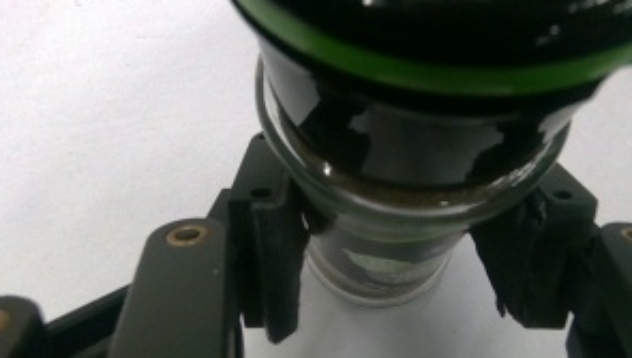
point (136, 28) range from camera = 0.17 m
depth margin point (52, 50) over the dark jar at (408, 153) = 0.12 m
est. distance point (189, 3) to the dark jar at (408, 153) = 0.15 m
